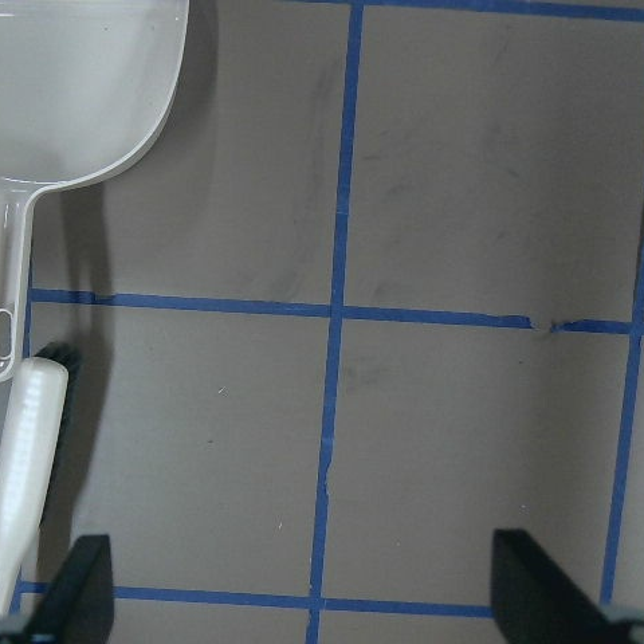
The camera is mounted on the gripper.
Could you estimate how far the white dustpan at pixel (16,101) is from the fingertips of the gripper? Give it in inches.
17.0 inches

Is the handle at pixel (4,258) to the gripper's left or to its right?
Left

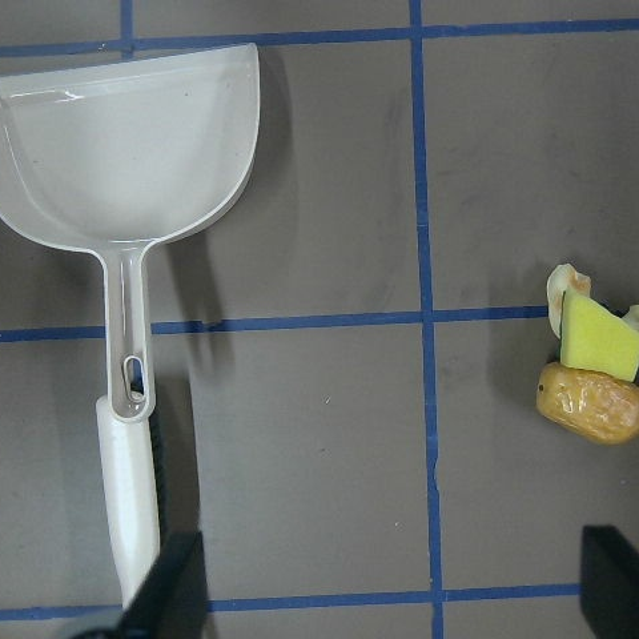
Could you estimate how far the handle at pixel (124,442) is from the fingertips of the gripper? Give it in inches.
13.9 inches

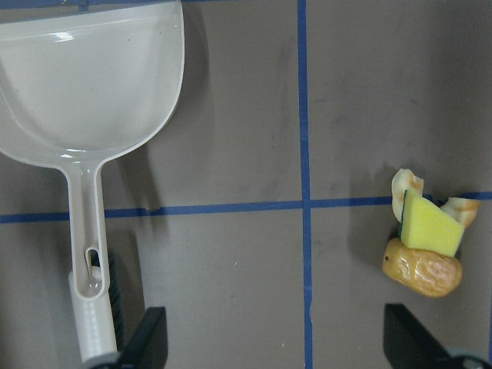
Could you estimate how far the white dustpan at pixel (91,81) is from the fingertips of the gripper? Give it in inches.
13.7 inches

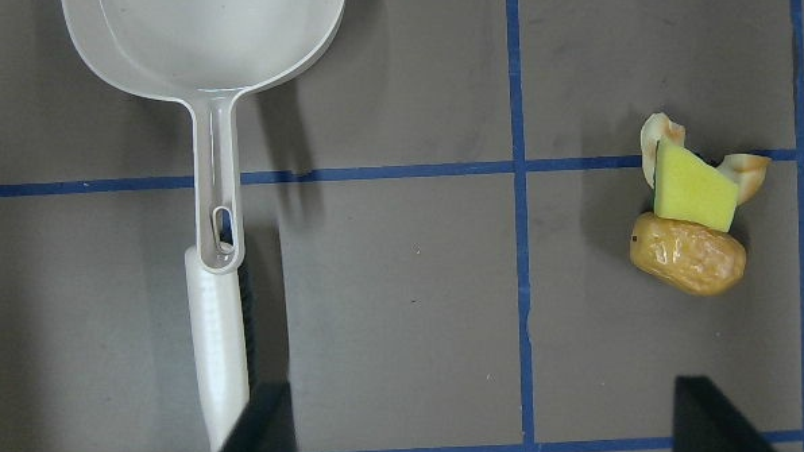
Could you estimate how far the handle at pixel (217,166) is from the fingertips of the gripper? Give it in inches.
13.2 inches

